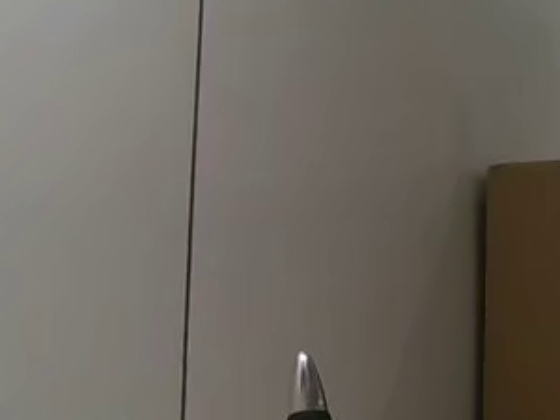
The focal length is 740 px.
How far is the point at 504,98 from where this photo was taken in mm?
1122

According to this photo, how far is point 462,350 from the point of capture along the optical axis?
3.219 ft

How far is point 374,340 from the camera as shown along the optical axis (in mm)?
805

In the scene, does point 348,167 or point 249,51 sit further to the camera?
point 348,167

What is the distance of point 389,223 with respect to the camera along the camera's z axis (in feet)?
2.746

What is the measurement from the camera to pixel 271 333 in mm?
660

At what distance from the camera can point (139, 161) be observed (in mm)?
541

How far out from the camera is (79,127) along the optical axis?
498 millimetres

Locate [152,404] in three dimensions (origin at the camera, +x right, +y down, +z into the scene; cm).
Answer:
(-9.4, 14.3, 54.4)

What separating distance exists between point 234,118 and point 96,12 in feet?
0.517

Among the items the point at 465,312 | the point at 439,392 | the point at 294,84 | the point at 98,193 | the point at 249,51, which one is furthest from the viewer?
the point at 465,312

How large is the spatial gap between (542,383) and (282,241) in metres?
0.469

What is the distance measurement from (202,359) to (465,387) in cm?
52.1

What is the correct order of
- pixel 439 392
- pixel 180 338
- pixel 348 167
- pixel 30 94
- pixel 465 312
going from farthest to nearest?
pixel 465 312 → pixel 439 392 → pixel 348 167 → pixel 180 338 → pixel 30 94

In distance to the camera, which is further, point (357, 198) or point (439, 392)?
point (439, 392)

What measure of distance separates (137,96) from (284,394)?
0.305 metres

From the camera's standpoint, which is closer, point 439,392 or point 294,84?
point 294,84

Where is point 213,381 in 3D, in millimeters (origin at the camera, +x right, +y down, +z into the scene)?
(-54, 140, 600)

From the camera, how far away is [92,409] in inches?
19.68

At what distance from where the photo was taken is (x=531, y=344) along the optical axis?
37.79 inches

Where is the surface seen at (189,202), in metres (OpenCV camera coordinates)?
(-0.071, -0.006, 0.582)

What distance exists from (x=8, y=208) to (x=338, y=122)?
388 mm

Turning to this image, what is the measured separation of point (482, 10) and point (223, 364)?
70.4 cm
